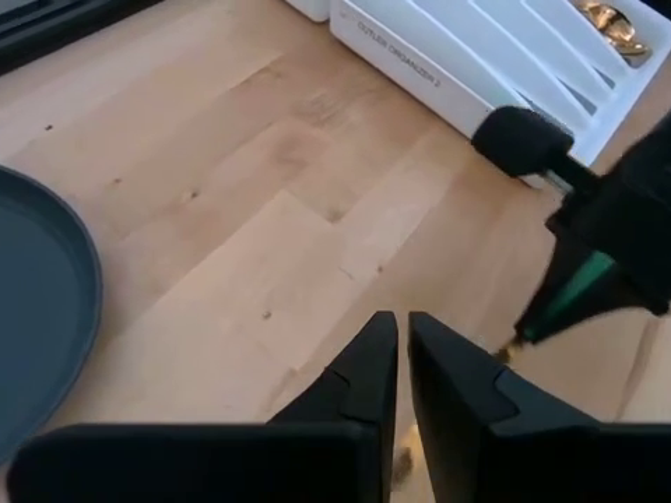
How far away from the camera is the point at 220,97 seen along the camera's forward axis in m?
0.367

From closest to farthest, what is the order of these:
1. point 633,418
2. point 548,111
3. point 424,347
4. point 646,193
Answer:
point 424,347, point 646,193, point 633,418, point 548,111

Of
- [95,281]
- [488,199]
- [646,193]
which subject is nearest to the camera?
[646,193]

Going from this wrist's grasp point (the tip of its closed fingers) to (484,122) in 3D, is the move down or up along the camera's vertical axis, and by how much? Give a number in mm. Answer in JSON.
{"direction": "up", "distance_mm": 88}

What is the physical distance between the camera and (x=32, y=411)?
0.756 feet

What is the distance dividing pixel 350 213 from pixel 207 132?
12.5 cm

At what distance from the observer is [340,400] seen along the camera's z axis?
6.4 cm

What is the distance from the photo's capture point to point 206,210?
317 mm

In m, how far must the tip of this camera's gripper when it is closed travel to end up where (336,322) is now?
0.190

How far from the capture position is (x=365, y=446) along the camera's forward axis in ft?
0.118

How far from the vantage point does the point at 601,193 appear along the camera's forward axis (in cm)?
19.6

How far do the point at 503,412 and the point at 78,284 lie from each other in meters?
0.267

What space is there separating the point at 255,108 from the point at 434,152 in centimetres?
15.3

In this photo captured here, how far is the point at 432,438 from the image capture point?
82mm

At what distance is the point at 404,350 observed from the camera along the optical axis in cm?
29.3

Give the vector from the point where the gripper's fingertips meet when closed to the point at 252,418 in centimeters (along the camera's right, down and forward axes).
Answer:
(-6.3, 7.6, 15.2)

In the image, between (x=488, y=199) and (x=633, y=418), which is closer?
(x=633, y=418)

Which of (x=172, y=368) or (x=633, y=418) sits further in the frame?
(x=633, y=418)

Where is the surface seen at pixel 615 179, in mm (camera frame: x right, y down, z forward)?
(122, -31, 190)

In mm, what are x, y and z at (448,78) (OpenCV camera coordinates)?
(92, -141, 366)

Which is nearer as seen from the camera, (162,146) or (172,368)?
(172,368)

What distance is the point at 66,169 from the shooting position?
31.2cm

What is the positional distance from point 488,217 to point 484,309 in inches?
3.25

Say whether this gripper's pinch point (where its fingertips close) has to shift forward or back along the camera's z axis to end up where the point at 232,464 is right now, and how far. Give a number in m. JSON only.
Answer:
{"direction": "back", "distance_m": 0.074}

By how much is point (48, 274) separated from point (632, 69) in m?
0.575

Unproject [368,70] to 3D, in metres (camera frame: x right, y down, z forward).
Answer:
(0.031, -0.166, 0.416)
